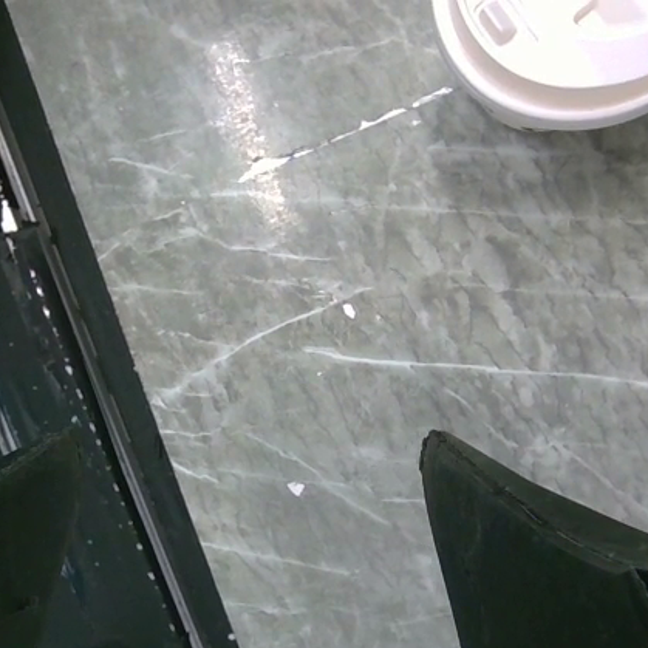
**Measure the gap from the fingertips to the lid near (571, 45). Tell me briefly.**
approx 5.5 in

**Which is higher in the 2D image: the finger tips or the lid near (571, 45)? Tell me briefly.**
In the 2D image, the lid near (571, 45) appears higher than the finger tips.

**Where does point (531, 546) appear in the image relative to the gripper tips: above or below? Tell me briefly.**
Point (531, 546) appears below the gripper tips in the image.

